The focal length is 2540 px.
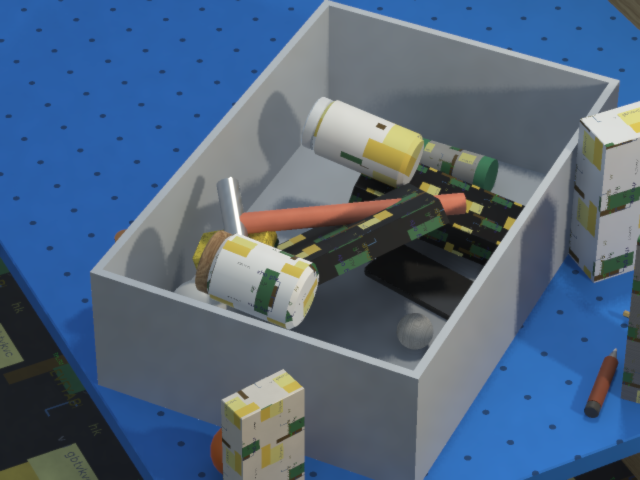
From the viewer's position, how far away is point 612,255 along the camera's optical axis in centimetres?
305.3

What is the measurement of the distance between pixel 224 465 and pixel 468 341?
0.316 meters

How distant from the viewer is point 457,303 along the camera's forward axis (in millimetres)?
3022

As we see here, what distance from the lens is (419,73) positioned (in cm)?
322.4

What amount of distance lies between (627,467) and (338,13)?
3.411 ft

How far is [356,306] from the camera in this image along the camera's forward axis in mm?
3030

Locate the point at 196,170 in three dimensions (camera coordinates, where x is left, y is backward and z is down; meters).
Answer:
(0.145, -2.986, -0.082)

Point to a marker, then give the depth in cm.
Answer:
(601, 385), 290.2 cm

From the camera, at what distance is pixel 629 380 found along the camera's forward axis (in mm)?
2888

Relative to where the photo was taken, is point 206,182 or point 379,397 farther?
point 206,182

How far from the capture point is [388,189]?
3.067 metres

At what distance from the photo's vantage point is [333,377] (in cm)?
274.2

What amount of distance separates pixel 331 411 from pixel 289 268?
0.164m

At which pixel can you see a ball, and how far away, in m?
[415,331], 2.942 m

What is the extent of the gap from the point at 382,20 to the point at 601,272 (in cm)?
43.3

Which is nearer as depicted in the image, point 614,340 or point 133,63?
point 614,340

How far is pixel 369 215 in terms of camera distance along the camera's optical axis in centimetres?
296.8

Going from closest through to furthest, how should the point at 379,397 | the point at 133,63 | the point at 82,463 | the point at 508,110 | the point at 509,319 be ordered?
1. the point at 379,397
2. the point at 509,319
3. the point at 508,110
4. the point at 133,63
5. the point at 82,463

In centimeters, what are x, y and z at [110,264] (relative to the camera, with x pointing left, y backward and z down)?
(23.4, -283.9, 2.7)
